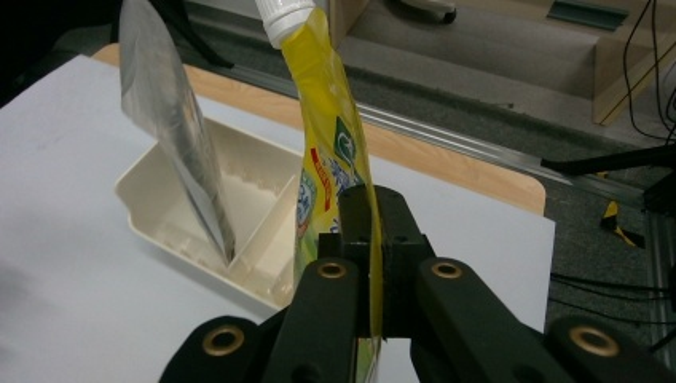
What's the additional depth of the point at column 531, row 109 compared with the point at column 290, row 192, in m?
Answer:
0.980 metres
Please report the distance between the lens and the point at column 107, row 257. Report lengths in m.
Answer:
0.396 metres
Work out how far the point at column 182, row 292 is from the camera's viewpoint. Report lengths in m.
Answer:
0.375 metres
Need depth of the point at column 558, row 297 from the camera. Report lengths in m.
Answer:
0.998 metres
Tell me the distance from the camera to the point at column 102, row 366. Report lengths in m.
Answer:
0.335 metres
